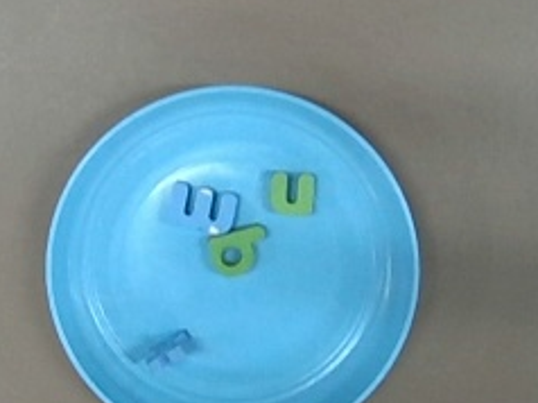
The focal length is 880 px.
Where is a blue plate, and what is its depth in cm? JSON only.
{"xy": [231, 293], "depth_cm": 49.0}
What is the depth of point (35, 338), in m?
0.501
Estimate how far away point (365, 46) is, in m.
0.482
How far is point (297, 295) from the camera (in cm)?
48.9
